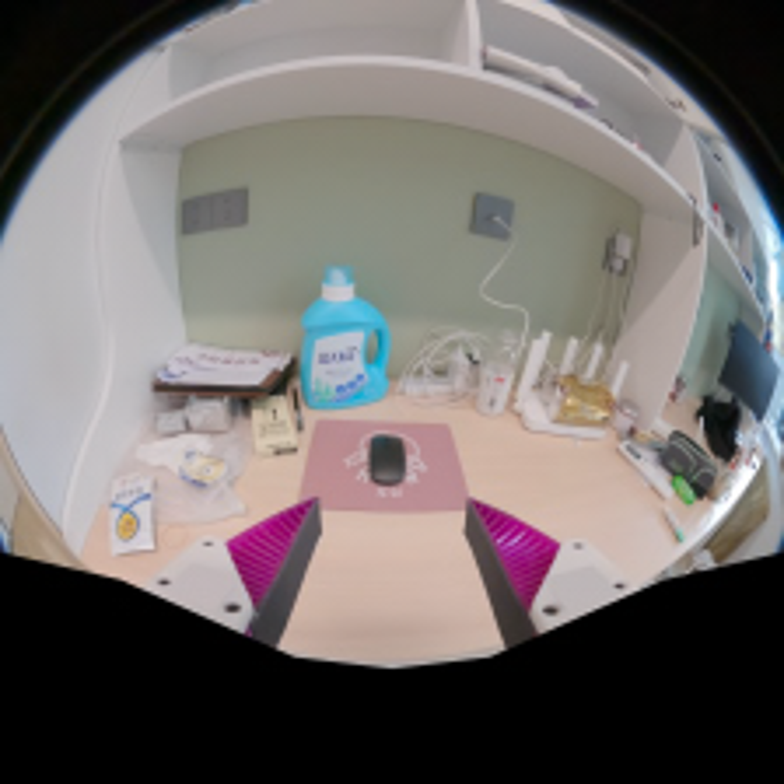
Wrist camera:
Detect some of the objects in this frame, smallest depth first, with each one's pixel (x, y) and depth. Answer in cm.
1. clear plastic bag: [176, 498]; 36.3 cm
2. pink mouse pad: [337, 474]; 47.0 cm
3. black computer mouse: [386, 460]; 48.9 cm
4. beige small box: [271, 418]; 52.5 cm
5. gold pouch: [579, 404]; 56.6 cm
6. blue detergent bottle: [337, 372]; 57.1 cm
7. white paper stack: [197, 362]; 57.7 cm
8. white wireless router: [530, 407]; 62.4 cm

